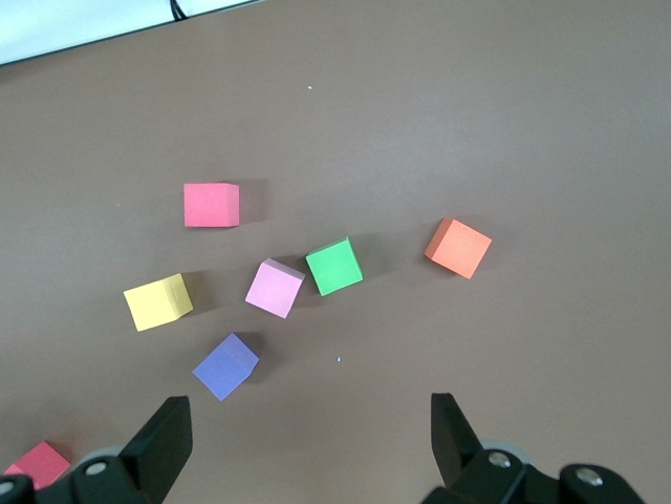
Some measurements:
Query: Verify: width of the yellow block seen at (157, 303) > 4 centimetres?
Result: yes
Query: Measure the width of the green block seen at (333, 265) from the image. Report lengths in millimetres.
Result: 62 millimetres
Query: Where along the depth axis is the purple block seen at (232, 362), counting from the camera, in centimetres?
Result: 57.8 centimetres
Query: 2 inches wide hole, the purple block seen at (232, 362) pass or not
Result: no
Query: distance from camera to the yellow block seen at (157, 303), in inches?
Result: 22.1 inches
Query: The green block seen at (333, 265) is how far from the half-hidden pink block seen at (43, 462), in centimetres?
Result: 56.6 centimetres
